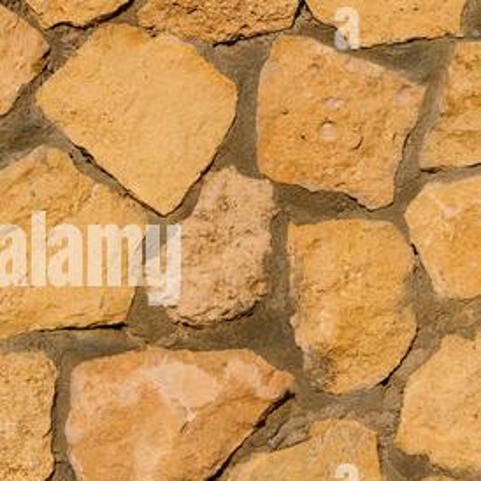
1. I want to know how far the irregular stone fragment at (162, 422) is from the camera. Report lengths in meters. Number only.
2.08
